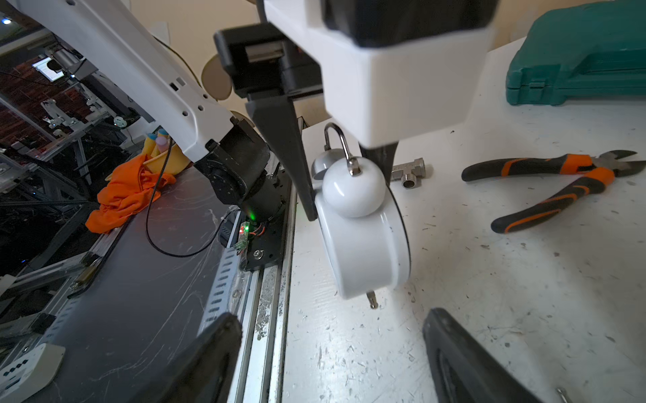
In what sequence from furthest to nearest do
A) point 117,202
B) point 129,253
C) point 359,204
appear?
point 117,202 > point 129,253 > point 359,204

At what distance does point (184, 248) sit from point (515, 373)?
1.548 ft

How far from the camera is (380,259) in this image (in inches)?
4.85

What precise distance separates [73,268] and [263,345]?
56.4cm

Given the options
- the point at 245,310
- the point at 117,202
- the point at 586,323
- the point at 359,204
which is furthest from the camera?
the point at 117,202

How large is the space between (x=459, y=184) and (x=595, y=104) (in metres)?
0.20

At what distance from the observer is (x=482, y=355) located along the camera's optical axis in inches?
2.62

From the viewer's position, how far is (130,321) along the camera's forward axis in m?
0.34

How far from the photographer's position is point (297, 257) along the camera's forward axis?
31.0cm

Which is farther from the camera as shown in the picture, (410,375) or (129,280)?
(129,280)

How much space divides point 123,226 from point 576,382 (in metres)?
0.81

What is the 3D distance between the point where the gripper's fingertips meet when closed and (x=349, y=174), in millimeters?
66

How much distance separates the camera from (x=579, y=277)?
18.9 cm

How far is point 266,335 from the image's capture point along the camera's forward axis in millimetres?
257

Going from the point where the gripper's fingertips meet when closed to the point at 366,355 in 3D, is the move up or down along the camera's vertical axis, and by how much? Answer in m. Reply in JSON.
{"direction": "down", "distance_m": 0.087}

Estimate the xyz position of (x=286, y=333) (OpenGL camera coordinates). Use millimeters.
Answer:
(-46, -143, -253)

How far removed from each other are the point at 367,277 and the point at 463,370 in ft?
0.19

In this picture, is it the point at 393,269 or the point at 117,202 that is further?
the point at 117,202

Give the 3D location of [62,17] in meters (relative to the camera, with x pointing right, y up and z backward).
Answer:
(-0.244, 0.153, -0.207)

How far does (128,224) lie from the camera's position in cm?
57.1

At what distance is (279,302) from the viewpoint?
0.28 metres

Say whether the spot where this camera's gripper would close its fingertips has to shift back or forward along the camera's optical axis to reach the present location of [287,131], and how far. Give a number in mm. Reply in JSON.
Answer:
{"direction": "forward", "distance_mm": 21}

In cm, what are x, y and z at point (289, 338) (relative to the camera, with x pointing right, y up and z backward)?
(-4.2, -14.3, -24.6)

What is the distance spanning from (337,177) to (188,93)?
247 mm

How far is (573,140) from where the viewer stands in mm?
268

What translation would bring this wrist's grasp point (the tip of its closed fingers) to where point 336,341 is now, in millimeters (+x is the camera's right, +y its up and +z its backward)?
(7, -84, -132)

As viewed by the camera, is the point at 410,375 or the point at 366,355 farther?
the point at 366,355
